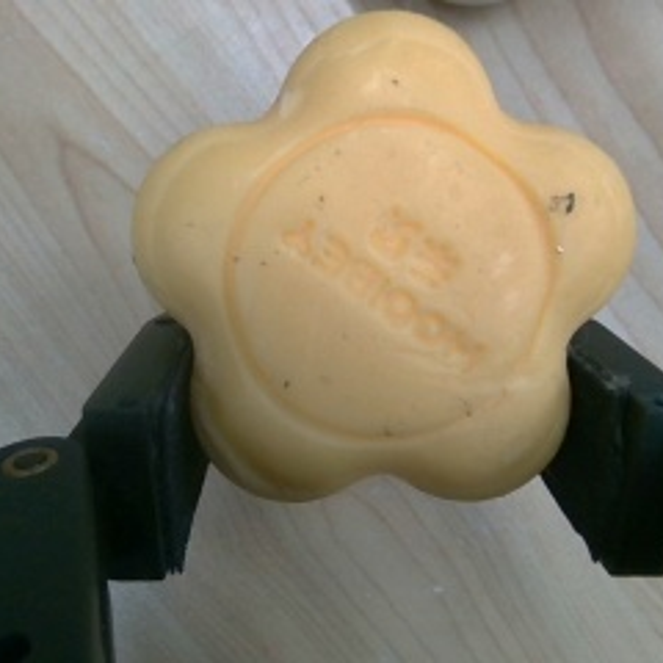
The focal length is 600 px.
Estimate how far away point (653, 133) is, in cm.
13.9
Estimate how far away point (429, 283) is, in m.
0.069
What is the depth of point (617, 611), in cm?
14.8
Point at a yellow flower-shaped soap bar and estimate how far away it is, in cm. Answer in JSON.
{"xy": [385, 233], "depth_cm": 6.8}
